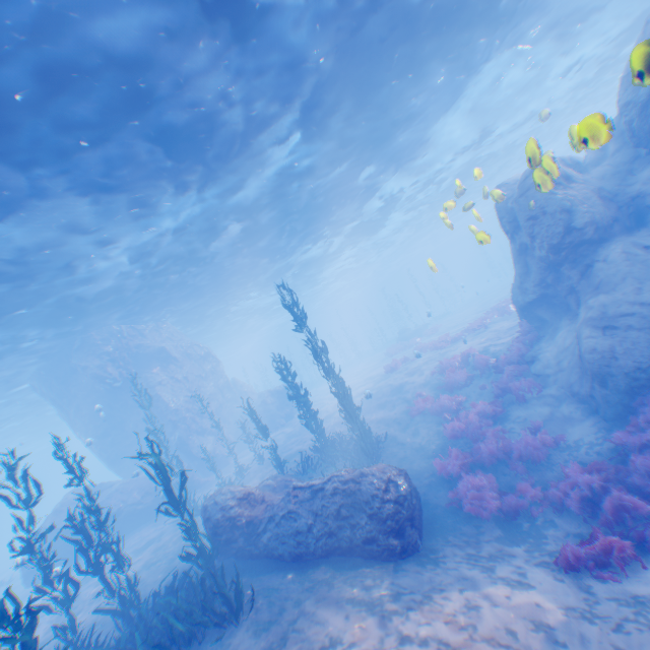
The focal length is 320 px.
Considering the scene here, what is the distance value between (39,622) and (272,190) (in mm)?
16954

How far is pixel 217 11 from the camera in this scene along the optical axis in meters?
8.06

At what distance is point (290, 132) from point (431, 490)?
1462 centimetres

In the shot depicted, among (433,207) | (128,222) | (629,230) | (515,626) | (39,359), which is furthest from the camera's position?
(433,207)

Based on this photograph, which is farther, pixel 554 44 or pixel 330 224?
pixel 330 224

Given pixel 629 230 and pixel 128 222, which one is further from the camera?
pixel 128 222

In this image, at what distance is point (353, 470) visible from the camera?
920 centimetres

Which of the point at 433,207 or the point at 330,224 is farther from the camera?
the point at 433,207

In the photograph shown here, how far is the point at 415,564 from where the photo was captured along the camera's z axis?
24.0ft

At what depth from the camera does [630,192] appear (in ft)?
35.9

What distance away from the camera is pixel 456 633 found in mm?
5105

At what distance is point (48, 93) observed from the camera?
25.8 feet

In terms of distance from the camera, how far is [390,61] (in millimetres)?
12672

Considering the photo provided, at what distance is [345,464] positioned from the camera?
44.3 ft

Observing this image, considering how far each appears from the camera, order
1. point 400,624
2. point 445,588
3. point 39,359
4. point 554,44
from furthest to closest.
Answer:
point 39,359
point 554,44
point 445,588
point 400,624

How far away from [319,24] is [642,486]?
14886 millimetres

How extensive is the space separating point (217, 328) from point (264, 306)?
21.5ft

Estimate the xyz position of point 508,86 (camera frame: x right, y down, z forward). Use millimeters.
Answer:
(11079, -14393, 19641)

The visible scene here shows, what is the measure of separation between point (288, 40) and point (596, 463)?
14.7 meters

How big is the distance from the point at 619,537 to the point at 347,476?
228 inches

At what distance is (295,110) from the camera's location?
12523 millimetres

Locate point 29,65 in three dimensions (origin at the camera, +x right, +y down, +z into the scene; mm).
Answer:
(-6532, -5745, 7195)

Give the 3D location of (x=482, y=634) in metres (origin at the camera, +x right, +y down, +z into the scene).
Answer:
(2.43, 4.76, 5.00)
